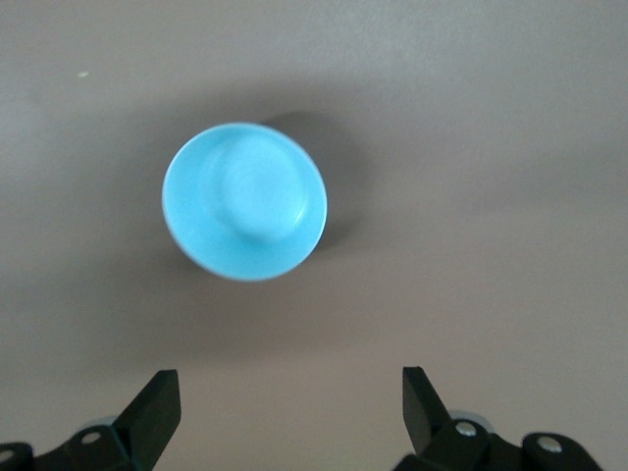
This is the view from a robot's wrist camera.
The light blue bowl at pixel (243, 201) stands 0.037m high.
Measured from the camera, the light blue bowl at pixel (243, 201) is 0.319m away.
